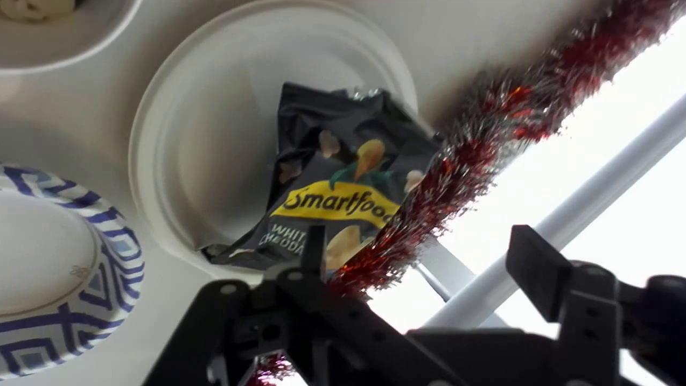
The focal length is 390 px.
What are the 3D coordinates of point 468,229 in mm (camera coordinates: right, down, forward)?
(152, 44, 476)

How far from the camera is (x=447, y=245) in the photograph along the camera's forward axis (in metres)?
0.488

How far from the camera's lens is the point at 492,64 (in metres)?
0.371

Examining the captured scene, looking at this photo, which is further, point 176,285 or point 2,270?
point 176,285

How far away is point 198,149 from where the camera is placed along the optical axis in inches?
10.99

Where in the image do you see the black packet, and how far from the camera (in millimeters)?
[344, 203], 260 millimeters

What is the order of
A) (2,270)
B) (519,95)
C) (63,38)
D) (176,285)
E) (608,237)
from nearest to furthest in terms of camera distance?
(63,38), (2,270), (176,285), (519,95), (608,237)

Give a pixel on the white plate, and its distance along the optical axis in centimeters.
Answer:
[208, 139], 27.9 centimeters

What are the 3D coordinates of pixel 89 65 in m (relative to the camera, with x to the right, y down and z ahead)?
(-0.144, -0.073, 0.226)

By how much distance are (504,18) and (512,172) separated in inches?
6.90

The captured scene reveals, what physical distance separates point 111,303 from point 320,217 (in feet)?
0.507

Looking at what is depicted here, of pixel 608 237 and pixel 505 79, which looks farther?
pixel 608 237

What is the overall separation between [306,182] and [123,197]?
13.3 cm

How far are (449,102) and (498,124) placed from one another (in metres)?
0.048

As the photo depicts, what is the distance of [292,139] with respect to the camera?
231 millimetres

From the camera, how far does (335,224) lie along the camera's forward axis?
271 millimetres

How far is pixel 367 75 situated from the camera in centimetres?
30.6

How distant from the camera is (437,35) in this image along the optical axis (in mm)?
327

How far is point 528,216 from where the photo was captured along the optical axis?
0.505 m
